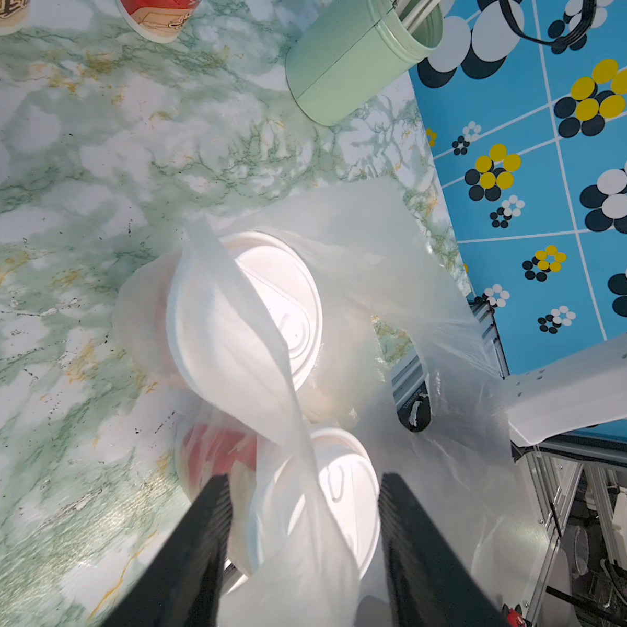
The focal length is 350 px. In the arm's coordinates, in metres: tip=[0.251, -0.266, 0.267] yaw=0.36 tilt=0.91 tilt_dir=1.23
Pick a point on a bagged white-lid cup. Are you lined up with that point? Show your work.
Bagged white-lid cup: pixel (280, 277)
Going straight down, the gripper lands at: (100, 408)
Offset right in the image ≈ 0.050 m
Offset up in the image ≈ 0.077 m
Image right, in the arm's axes = (cos(yaw), sin(yaw)) = (cos(0.36), sin(0.36)) = (0.936, 0.352)
Image up, in the arm's axes = (-sin(yaw), cos(yaw)) = (-0.352, 0.936)
Move = offset right × image right + offset up × image up = 0.050 × (0.936, 0.352) + 0.077 × (-0.352, 0.936) = (0.020, 0.090) m
Goal = tip + move = (0.251, -0.266) + (0.020, 0.090) = (0.271, -0.176) m
Distance to move = √(0.020² + 0.090²) = 0.092 m
Lined up (within 0.02 m)? 0.092 ≥ 0.02, so no
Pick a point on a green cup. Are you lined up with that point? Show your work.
Green cup: pixel (357, 48)
Going straight down, the gripper lands at: (100, 408)
Offset right in the image ≈ 0.190 m
Offset up in the image ≈ 0.337 m
Image right, in the arm's axes = (cos(yaw), sin(yaw)) = (cos(0.36), sin(0.36)) = (0.936, 0.352)
Image up, in the arm's axes = (-sin(yaw), cos(yaw)) = (-0.352, 0.936)
Move = offset right × image right + offset up × image up = 0.190 × (0.936, 0.352) + 0.337 × (-0.352, 0.936) = (0.059, 0.382) m
Goal = tip + move = (0.251, -0.266) + (0.059, 0.382) = (0.310, 0.116) m
Distance to move = √(0.059² + 0.382²) = 0.387 m
Lined up (within 0.02 m)? 0.387 ≥ 0.02, so no
